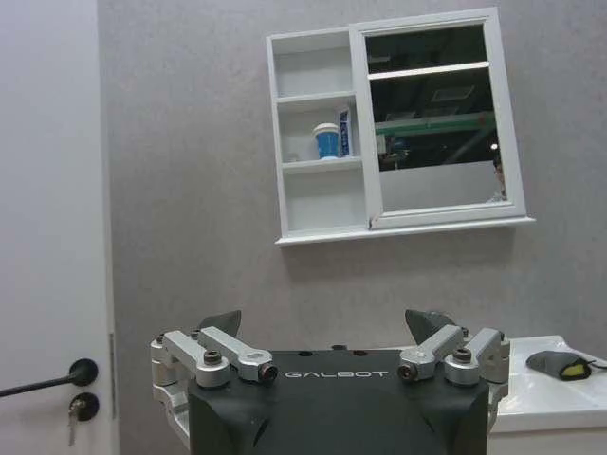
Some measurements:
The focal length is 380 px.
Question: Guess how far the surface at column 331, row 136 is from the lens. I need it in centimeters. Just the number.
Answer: 122.4

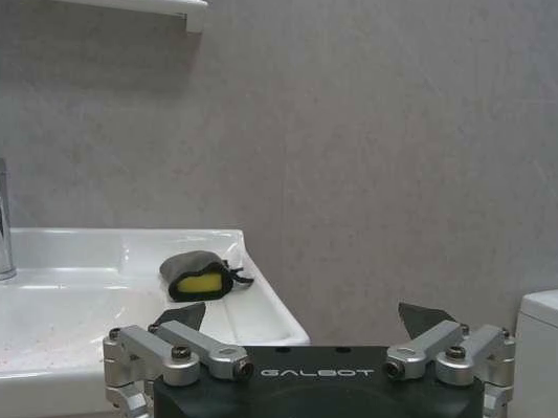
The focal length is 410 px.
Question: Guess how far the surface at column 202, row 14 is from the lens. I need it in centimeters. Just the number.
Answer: 66.3

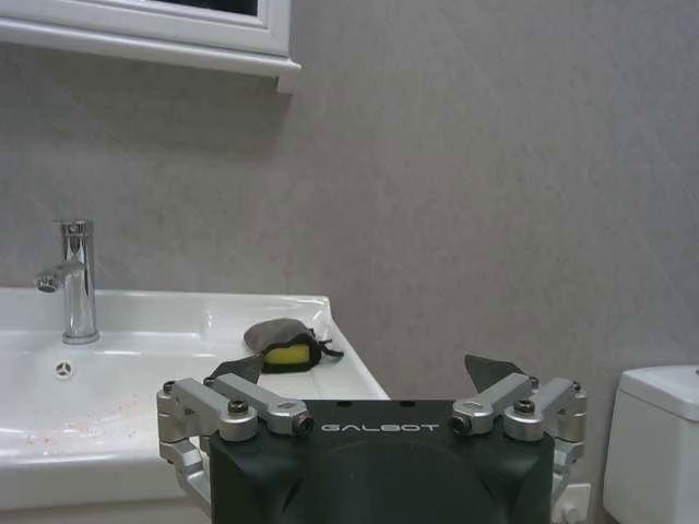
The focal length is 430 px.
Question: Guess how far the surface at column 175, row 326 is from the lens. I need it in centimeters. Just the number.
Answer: 72.9

